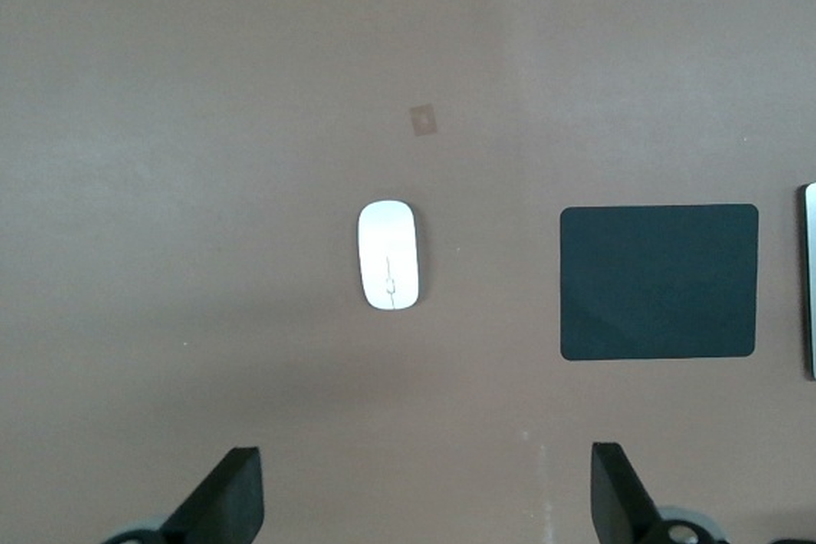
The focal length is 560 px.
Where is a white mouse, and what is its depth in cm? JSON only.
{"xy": [388, 249], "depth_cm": 56.9}
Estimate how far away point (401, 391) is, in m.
0.60
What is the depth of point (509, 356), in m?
0.59
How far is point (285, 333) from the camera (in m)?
0.59
